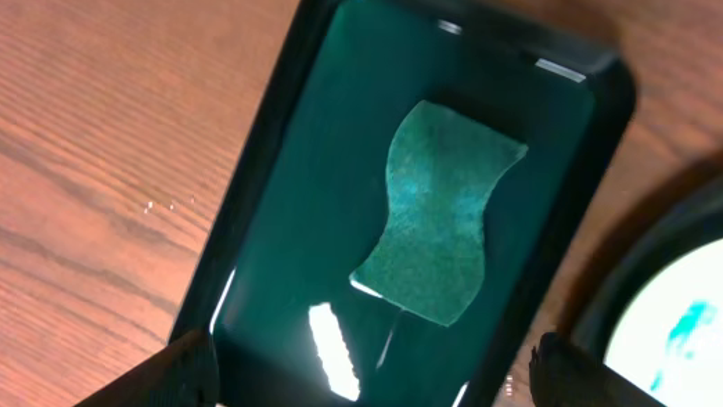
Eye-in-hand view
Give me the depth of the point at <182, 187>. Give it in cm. approx. 31 cm
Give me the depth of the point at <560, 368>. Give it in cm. approx. 8 cm
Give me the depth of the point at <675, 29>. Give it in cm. approx. 26 cm
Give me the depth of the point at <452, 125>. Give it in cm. approx. 25 cm
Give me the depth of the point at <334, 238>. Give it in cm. approx. 29 cm
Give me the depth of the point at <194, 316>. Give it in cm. approx. 28 cm
